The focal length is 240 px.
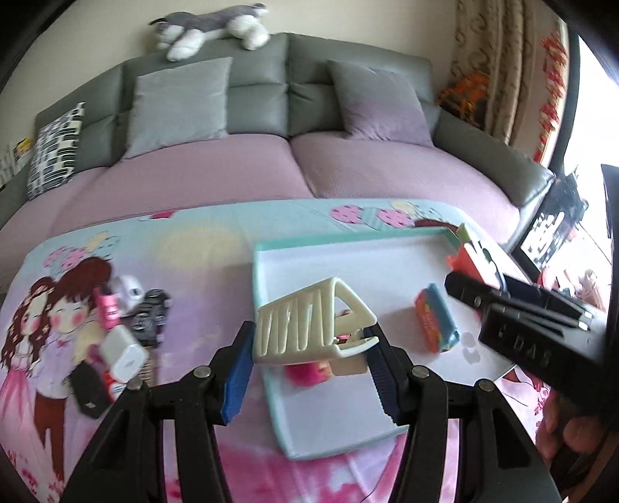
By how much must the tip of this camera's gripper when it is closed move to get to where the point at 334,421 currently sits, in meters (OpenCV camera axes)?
(0.023, 0.099, 0.042)

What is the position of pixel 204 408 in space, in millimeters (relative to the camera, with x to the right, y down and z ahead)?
(-32, 44, 59)

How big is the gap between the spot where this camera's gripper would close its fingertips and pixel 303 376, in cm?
6.9

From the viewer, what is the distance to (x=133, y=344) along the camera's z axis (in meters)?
0.167

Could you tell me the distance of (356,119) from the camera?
71.9 centimetres

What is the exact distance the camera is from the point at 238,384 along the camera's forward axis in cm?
8.0

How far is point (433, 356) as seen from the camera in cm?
21.6

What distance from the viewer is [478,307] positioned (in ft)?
0.376

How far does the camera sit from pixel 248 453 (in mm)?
147

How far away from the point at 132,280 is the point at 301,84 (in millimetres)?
979

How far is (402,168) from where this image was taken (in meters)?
0.573

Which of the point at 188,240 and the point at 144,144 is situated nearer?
the point at 188,240

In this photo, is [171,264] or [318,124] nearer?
[171,264]

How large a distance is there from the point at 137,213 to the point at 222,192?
189 mm

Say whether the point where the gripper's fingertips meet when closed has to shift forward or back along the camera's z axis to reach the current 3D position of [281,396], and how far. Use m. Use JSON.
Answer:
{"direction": "forward", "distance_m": 0.055}

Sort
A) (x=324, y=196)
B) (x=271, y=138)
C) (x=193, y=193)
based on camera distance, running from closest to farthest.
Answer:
(x=193, y=193)
(x=324, y=196)
(x=271, y=138)

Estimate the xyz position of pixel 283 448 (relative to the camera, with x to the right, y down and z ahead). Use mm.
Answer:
(-19, 143, 147)

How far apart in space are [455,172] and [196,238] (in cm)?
77.2

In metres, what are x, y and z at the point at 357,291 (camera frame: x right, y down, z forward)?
(0.057, 0.029, 0.271)

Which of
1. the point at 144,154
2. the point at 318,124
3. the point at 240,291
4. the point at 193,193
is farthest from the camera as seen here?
the point at 318,124

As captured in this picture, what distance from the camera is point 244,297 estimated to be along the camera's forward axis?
0.260 m

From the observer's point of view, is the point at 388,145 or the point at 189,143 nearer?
the point at 189,143

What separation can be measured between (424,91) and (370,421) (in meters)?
1.374

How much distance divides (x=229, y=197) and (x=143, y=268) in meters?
0.222

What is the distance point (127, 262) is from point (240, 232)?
0.184 meters

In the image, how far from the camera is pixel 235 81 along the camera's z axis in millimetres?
711

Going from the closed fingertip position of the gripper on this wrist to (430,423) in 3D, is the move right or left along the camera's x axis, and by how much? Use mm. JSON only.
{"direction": "right", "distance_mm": 35}
